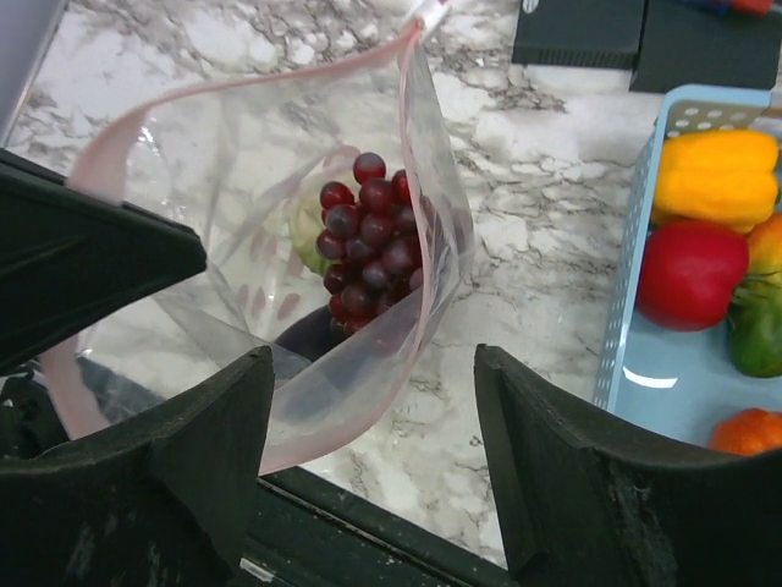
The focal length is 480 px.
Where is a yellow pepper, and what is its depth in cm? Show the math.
Location: (715, 177)
Edges: (713, 221), (723, 130)
Size in pixels = √((723 - 713)² + (221 - 130)²) = 92 px
True size ≈ 6.4 cm
Distance = focal length · true size / size in pixels = 480 · 6.4 / 92 = 33.4 cm
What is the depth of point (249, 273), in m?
0.441
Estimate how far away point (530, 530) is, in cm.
9.2
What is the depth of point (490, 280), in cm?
41.1
